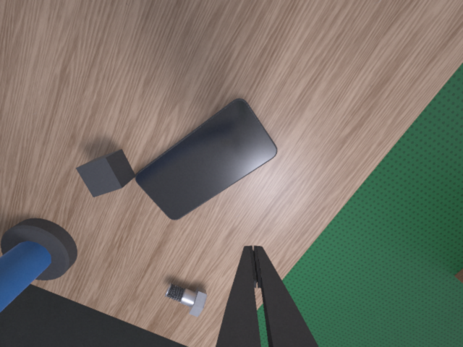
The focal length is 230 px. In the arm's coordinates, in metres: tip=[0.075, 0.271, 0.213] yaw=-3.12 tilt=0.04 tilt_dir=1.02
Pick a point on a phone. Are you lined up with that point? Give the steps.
Phone: at (207, 160)
Spot straight below the gripper: (247, 184)
Offset right in the image ≈ -0.046 m
Offset up in the image ≈ 0.033 m
Image right, in the arm's axes = (cos(yaw), sin(yaw)) = (cos(-3.12), sin(-3.12)) = (-1.000, -0.022)
Image up, in the arm's axes = (-sin(yaw), cos(yaw)) = (0.022, -1.000)
Move = offset right × image right + offset up × image up = -0.046 × (-1.000, -0.022) + 0.033 × (0.022, -1.000) = (0.047, -0.032) m
Target = tip + move = (0.075, 0.271) + (0.047, -0.032) = (0.122, 0.239) m
Distance to move = √(0.047² + (-0.032)²) = 0.057 m
Lined up (within 0.02 m)? 0.057 ≥ 0.02, so no
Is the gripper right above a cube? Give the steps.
Cube: at (106, 173)
Spot straight below the gripper: (247, 184)
Offset right in the image ≈ -0.150 m
Offset up in the image ≈ 0.026 m
Image right, in the arm's axes = (cos(yaw), sin(yaw)) = (cos(-3.12), sin(-3.12)) = (-1.000, -0.022)
Image up, in the arm's axes = (-sin(yaw), cos(yaw)) = (0.022, -1.000)
Move = offset right × image right + offset up × image up = -0.150 × (-1.000, -0.022) + 0.026 × (0.022, -1.000) = (0.151, -0.023) m
Target = tip + move = (0.075, 0.271) + (0.151, -0.023) = (0.226, 0.248) m
Distance to move = √(0.151² + (-0.023)²) = 0.153 m
Lined up (within 0.02 m)? 0.153 ≥ 0.02, so no
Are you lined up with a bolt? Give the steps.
Bolt: at (188, 298)
Spot straight below the gripper: (247, 184)
Offset right in the image ≈ -0.079 m
Offset up in the image ≈ -0.162 m
Image right, in the arm's axes = (cos(yaw), sin(yaw)) = (cos(-3.12), sin(-3.12)) = (-1.000, -0.022)
Image up, in the arm's axes = (-sin(yaw), cos(yaw)) = (0.022, -1.000)
Move = offset right × image right + offset up × image up = -0.079 × (-1.000, -0.022) + (-0.162) × (0.022, -1.000) = (0.075, 0.164) m
Target = tip + move = (0.075, 0.271) + (0.075, 0.164) = (0.150, 0.435) m
Distance to move = √(0.075² + 0.164²) = 0.180 m
Lined up (within 0.02 m)? 0.180 ≥ 0.02, so no
